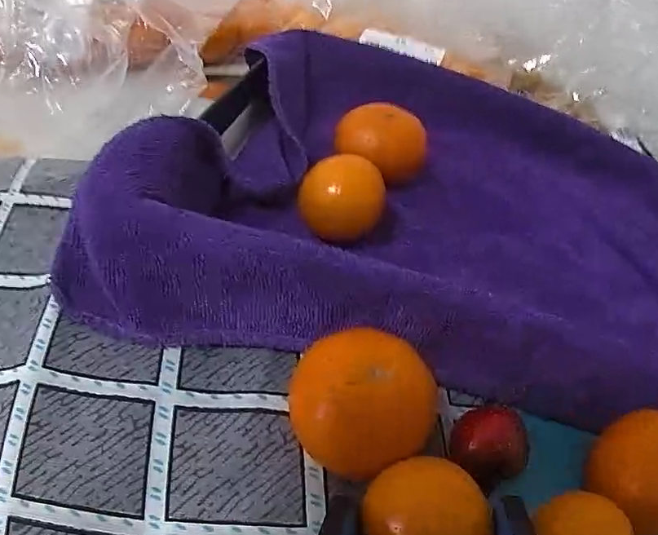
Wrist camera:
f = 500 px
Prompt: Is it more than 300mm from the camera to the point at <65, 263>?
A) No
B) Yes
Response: A)

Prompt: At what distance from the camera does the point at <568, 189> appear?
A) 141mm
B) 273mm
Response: B)

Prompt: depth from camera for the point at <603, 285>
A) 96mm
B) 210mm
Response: B)

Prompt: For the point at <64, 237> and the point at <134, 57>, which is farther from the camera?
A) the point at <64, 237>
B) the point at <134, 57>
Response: B)

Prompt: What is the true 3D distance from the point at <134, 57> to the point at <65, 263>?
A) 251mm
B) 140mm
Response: B)

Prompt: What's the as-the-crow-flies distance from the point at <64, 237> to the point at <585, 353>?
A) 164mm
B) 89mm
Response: A)

